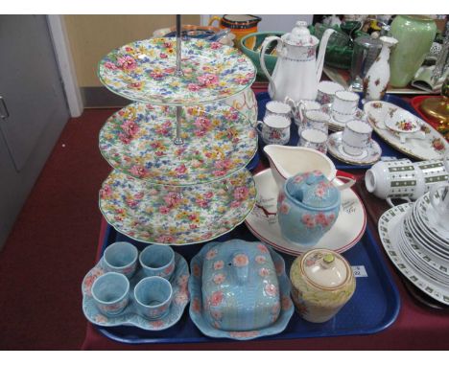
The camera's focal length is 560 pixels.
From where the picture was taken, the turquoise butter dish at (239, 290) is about 0.65 metres away.
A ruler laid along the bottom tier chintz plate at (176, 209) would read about 0.21 metres.
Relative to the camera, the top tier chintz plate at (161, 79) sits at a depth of 0.69 metres.
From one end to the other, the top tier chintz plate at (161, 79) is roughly 0.20 metres.
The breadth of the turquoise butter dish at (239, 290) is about 0.14 metres.
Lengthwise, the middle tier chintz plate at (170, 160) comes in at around 0.21 metres.
